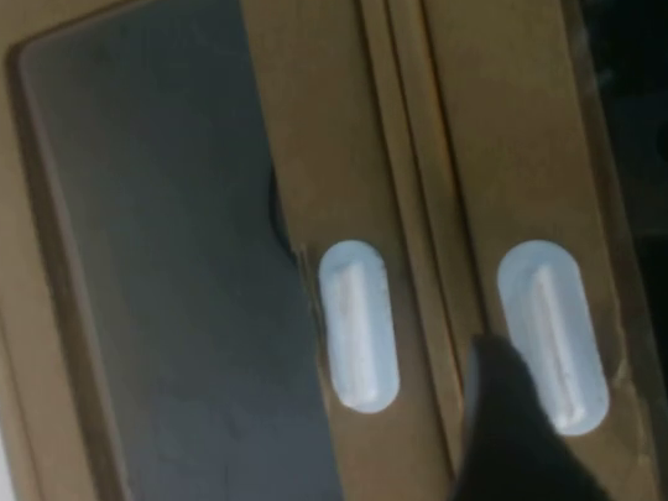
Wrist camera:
Along the viewing direction, how far away is point <496, 371>, in cm? Roughly is fine.
9

Is point <486, 422> less than 10 centimetres out from the lens? (yes/no)
Yes

Tell me the distance from the camera to point <513, 403>. Answer in cm. Roughly is fine.
8

What's the depth of point <537, 343> in this frame, in cm? Roughly is fine.
9

how far between point <480, 361> and point <559, 385>
Answer in cm. Roughly is fine.
1

If I'm looking through this camera, how far away is point <559, 385>, in cm? Roughly is fine.
9

Taking depth into account, what's the distance between point <496, 371> and point <513, 403>, in cm? Roughly is fine.
1

need distance point <537, 343> to point <486, 422>
Answer in cm. Roughly is fine.
2

